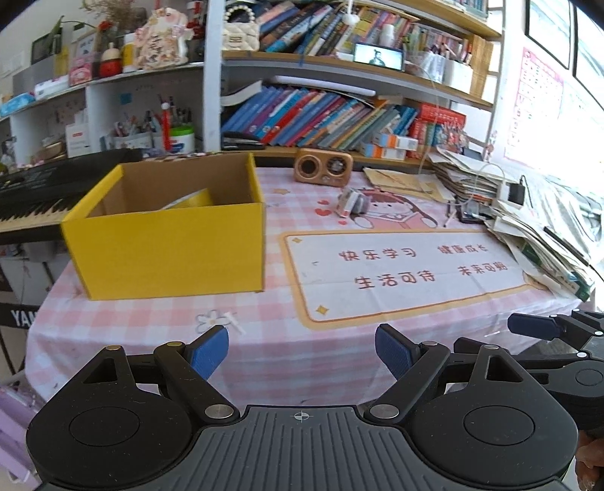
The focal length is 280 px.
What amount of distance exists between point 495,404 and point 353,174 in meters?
0.78

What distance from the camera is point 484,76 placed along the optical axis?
2.299ft

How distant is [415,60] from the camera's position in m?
0.64

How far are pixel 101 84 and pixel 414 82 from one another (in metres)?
0.99

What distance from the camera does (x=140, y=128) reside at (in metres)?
0.76

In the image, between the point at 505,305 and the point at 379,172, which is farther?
the point at 379,172

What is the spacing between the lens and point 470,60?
0.65m

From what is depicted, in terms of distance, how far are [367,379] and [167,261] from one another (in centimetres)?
29.7

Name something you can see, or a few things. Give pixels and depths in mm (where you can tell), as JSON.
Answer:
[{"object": "keyboard", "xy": [33, 189]}, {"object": "open yellow box", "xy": [169, 249], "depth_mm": 279}, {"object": "pink checked tablecloth", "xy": [264, 350], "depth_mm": 287}]

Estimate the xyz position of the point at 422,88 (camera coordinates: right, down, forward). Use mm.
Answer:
(406, -585, 766)

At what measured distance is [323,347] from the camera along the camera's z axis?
0.30 m

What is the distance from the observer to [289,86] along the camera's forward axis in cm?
72.0

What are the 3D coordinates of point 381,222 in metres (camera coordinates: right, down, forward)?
(0.152, -0.075, 0.535)

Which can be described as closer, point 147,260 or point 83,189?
point 147,260

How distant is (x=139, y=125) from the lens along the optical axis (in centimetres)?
75.2

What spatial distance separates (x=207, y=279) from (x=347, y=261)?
0.671 feet

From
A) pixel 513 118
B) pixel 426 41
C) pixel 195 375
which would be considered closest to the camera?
pixel 195 375

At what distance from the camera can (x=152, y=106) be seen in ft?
2.63
